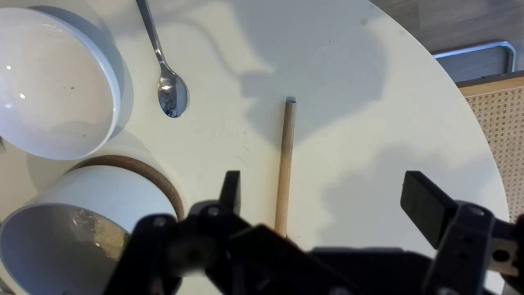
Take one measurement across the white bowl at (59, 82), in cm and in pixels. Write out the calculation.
Physical span: about 16.9 cm
Edges: (60, 19), (60, 159)
Span in pixels = 159 - 19 = 140 px
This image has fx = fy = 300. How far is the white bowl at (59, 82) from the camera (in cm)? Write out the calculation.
Distance = focal length * physical span / span in pixels = 300 * 16.9 / 140 = 36.2 cm
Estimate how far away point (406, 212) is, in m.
0.157
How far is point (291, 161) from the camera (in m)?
0.422
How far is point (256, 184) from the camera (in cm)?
44.3
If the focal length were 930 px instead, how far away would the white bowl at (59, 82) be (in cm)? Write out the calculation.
Distance = focal length * physical span / span in pixels = 930 * 16.9 / 140 = 112.3 cm
